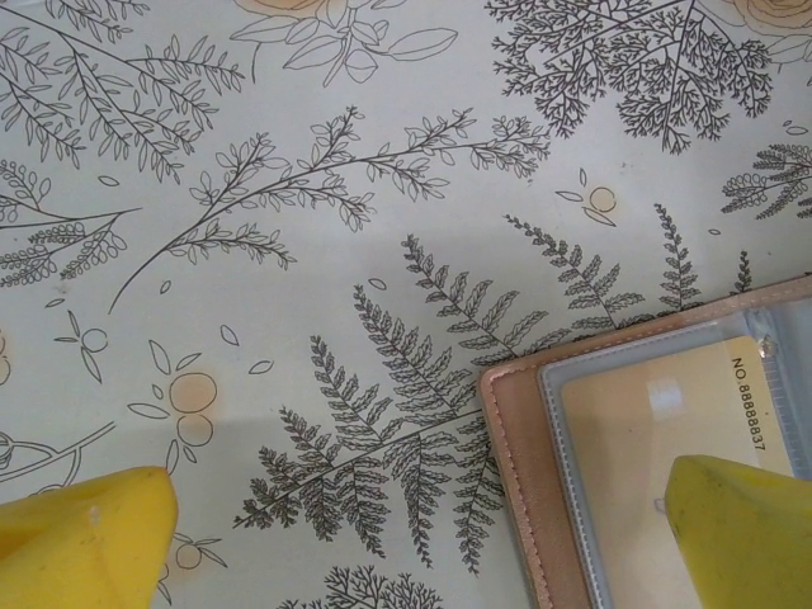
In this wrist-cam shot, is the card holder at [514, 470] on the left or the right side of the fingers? Right
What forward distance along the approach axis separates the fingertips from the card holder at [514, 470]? 0.030 meters
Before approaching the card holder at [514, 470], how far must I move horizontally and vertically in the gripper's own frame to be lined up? Right: 0.026 meters, down: 0.025 meters
